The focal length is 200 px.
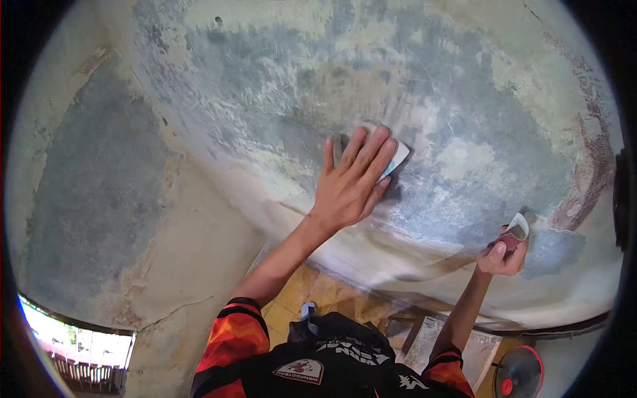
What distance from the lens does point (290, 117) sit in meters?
0.29

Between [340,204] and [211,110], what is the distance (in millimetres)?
348

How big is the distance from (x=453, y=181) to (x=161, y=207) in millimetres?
953

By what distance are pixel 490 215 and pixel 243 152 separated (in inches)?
21.31

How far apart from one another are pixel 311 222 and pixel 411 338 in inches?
30.25

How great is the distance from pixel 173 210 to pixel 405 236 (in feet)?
3.00

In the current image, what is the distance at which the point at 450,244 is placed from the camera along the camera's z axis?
0.35 metres

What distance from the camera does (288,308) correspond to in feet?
4.67

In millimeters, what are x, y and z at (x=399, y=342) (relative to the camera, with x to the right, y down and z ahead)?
(515, 911, 996)

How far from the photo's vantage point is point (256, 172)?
0.56 metres

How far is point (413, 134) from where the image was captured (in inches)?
8.02

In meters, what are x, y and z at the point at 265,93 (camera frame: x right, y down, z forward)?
(-0.079, -0.157, 0.261)

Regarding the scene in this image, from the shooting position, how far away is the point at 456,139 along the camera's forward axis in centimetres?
17.4

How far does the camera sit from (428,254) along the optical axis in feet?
1.46

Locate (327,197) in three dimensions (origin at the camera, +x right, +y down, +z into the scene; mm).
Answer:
(13, -4, 306)

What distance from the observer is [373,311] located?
1.36 m

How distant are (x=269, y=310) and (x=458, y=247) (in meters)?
1.43

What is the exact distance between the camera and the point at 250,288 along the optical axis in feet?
1.16
